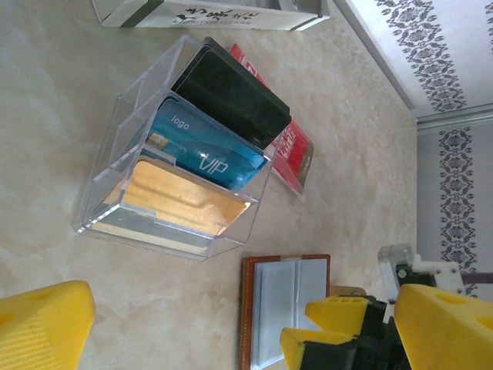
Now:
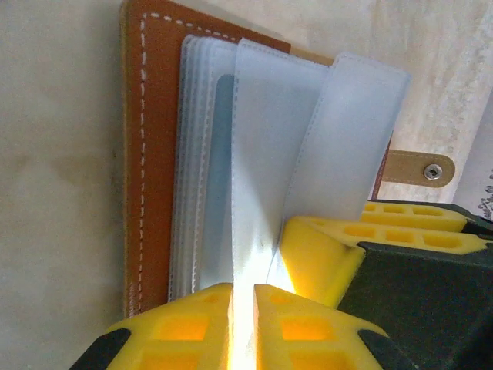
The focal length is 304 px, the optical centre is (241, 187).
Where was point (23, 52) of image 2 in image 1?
[205, 268]
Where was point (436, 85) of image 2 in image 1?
[352, 235]
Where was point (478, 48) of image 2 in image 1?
[382, 205]
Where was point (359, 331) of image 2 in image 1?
on the gripper
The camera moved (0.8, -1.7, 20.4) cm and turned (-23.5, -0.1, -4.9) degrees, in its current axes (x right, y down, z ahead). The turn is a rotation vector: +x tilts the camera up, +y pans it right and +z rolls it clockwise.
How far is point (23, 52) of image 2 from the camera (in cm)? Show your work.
In image 1: (205, 268)
Lens distortion: small
Without the rotation = (205, 268) rotated by (23.5, 0.1, 4.9) degrees = (205, 138)
Parallax in x = 205 − 23 = 182 px
Pixels from centre = 205 − 241 = -36 px
Depth = (focal length × move right − pixels from centre × move ahead) ÷ parallax = (304 × 0.8 − (-36) × 20.4) ÷ 182 = (243.2 − (-734.4)) ÷ 182 = 977.6 ÷ 182 = 5.4 cm
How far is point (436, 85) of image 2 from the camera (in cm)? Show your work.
In image 1: (352, 235)
Lens distortion: small
Without the rotation = (352, 235) rotated by (23.5, 0.1, 4.9) degrees = (355, 118)
Parallax in x = 355 − 436 = -81 px
Pixels from centre = 355 − 241 = 114 px
Depth = (focal length × move right − pixels from centre × move ahead) ÷ parallax = (304 × 0.8 − 114 × 20.4) ÷ (-81) = (243.2 − 2325.6) ÷ (-81) = -2082.4 ÷ (-81) = 25.7 cm
